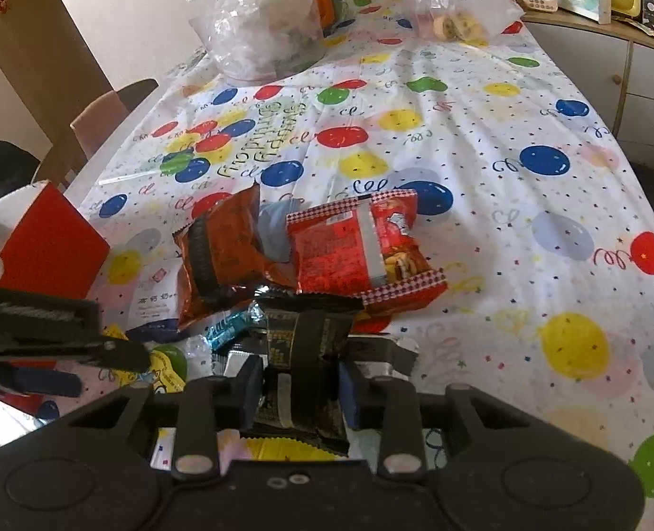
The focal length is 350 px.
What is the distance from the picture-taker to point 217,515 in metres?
0.042

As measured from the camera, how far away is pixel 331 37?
0.516 m

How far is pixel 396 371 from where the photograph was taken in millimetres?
170

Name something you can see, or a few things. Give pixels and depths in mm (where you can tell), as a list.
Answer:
- black snack packet (303, 337): 120 mm
- chair (104, 114): 660 mm
- wooden cabinet (640, 76)

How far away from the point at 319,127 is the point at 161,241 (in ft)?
0.622

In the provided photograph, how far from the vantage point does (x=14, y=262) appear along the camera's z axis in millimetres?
205

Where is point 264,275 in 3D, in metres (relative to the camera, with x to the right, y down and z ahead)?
(-0.035, 0.006, 0.194)

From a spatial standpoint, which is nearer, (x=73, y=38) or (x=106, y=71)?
(x=106, y=71)

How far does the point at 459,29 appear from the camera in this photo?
1.351 ft

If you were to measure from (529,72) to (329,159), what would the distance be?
0.978 feet

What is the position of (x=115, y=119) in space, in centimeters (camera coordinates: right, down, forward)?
(-49.5, -35.7, 68.2)

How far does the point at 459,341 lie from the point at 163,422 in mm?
155

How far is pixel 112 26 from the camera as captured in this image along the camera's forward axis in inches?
30.35

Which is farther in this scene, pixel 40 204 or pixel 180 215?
pixel 180 215

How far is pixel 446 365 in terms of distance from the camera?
0.176 metres

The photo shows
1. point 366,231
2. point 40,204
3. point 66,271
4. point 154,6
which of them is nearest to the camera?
point 366,231

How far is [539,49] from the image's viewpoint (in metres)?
0.382

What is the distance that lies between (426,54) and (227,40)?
0.275 m
